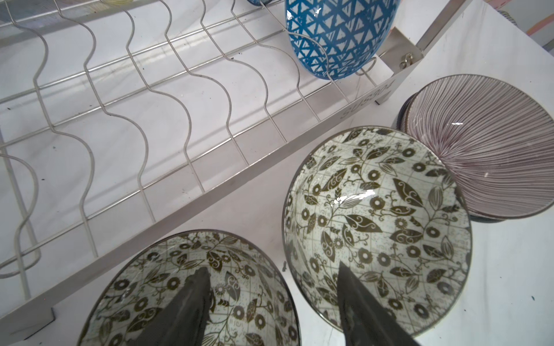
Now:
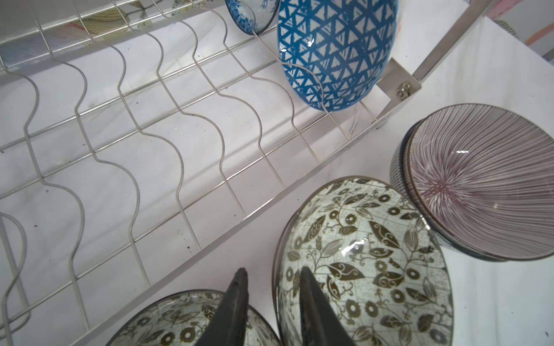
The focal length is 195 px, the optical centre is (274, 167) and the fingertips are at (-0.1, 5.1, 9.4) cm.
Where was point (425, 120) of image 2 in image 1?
[422, 90]
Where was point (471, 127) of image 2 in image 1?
[466, 97]
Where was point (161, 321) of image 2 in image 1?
[168, 262]
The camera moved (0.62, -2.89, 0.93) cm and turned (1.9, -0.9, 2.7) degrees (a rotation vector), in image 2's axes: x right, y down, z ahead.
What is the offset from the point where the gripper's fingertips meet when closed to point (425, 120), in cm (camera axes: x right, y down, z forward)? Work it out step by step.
Same point in image 1: (422, 90)
Lens distortion: small
Without the rotation = (422, 90) rotated by (-1.9, 0.9, -2.7) degrees = (421, 90)
Disparity in y = 90 - 120 = -30 px
Pixels from centre = 90 - 167 = -77 px
Depth = (focal length * move down - pixels from centre * move ahead) / disparity = (195 * (-2.89) - (-77) * 0.93) / (-30) = (-563.55 - (-71.61)) / (-30) = -491.94 / (-30) = 16.4 cm
Right of the camera ≈ 12.7 cm
Down from the camera ≈ -3.8 cm
From the fingertips = (right, down, depth) - fingertips = (12.7, -3.8, 16.4) - (-0.1, 5.1, 9.4) = (12.8, -8.9, 7.0) cm
Would closing now pinch that exact spot? no
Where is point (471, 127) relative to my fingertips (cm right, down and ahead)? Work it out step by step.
Same point in image 1: (466, 97)
Lens distortion: small, but non-square pixels can throw off triangulation
Estimated depth ≈ 16.7 cm
Right of the camera = (x - centre x) * depth / focal length = (471 - 274) * 16.7 / 195 = 16.9 cm
Down from the camera = (y - centre y) * depth / focal length = (127 - 167) * 16.7 / 195 = -3.4 cm
From the fingertips = (right, down, depth) - fingertips = (16.9, -3.4, 16.7) - (-0.1, 5.1, 9.4) = (17.0, -8.5, 7.3) cm
Would closing now pinch that exact spot? no
